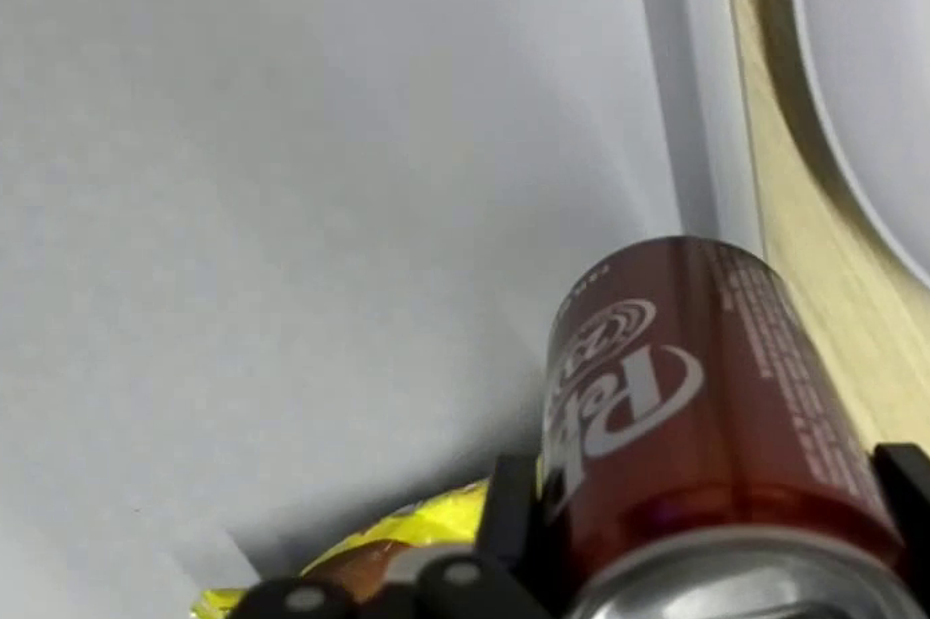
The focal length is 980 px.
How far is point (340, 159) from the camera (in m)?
0.266
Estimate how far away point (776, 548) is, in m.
0.125
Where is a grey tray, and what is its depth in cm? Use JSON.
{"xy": [150, 210], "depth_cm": 27.2}
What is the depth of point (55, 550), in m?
0.321
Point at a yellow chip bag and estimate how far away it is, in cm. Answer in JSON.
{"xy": [442, 520], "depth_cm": 29.6}
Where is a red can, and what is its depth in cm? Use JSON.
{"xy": [721, 534], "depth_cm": 12.5}
